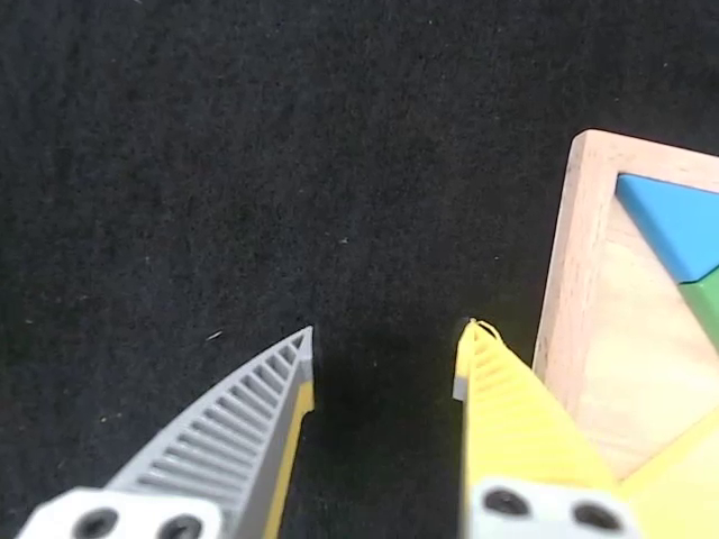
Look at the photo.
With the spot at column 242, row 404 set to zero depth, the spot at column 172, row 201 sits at 0.037 meters.
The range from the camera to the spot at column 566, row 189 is 0.142 meters.
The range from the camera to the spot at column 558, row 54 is 0.146 meters.
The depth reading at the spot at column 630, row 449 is 0.139 meters.
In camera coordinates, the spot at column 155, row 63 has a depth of 0.138 meters.
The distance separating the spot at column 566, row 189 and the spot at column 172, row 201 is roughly 0.107 meters.
